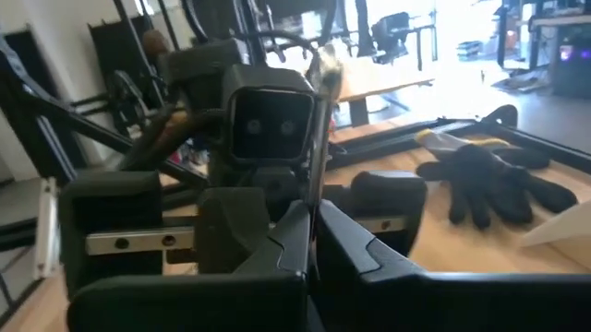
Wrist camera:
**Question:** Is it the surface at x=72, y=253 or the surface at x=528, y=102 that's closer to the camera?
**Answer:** The surface at x=72, y=253

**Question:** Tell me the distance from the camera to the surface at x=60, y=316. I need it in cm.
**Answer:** 34.3 centimetres

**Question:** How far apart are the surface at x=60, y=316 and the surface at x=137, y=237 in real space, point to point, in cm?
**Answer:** 31.5 centimetres

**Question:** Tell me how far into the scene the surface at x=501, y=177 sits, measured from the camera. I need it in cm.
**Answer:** 35.7 centimetres

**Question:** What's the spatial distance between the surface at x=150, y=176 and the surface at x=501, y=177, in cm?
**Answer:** 38.2 centimetres

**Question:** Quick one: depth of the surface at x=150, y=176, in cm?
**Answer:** 14.1 centimetres

